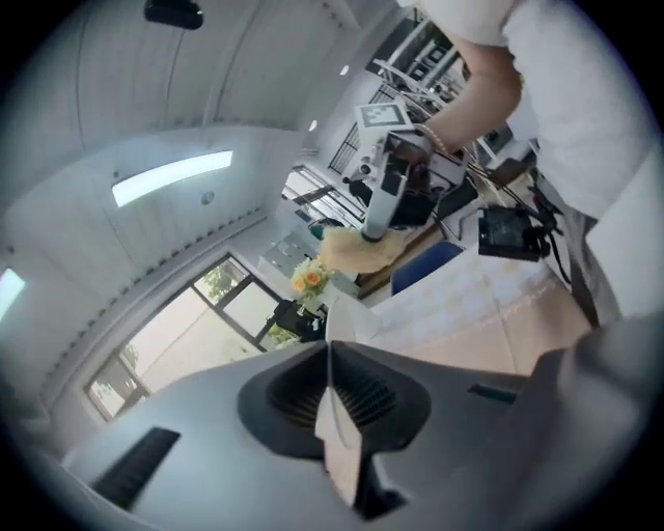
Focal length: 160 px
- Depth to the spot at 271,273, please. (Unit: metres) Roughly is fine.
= 2.5
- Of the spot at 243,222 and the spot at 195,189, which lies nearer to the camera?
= spot at 195,189
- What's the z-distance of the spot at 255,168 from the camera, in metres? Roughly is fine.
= 2.3
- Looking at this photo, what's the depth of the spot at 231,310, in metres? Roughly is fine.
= 2.3
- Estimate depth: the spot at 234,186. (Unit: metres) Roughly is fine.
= 2.2
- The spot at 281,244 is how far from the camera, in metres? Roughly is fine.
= 2.7
